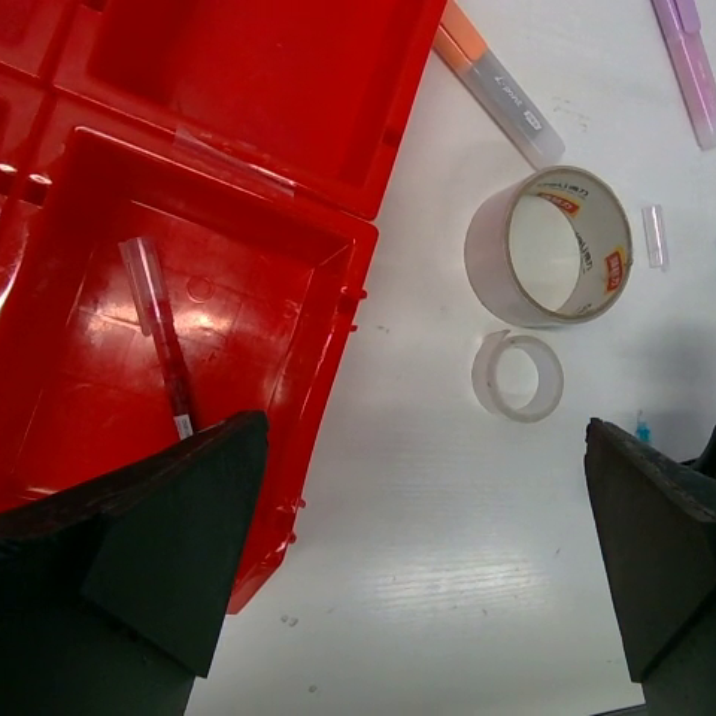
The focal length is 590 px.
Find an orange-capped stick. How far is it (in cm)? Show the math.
Position in the image: (498, 93)
Edges: (478, 101), (511, 75)
Apparent size = √((511 − 478)² + (101 − 75)²) = 42 px
Actual size ≈ 2.4 cm
Distance = focal length × actual size / apparent size = 590 × 2.4 / 42 = 33.7 cm
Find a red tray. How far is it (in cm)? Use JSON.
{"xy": [239, 76], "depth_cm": 28.6}
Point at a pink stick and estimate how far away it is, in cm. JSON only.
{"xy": [688, 67], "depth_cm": 38.7}
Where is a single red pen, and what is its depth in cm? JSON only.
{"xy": [164, 348], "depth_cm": 27.1}
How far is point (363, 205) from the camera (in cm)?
23.4
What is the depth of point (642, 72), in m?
0.384
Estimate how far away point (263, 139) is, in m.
0.291
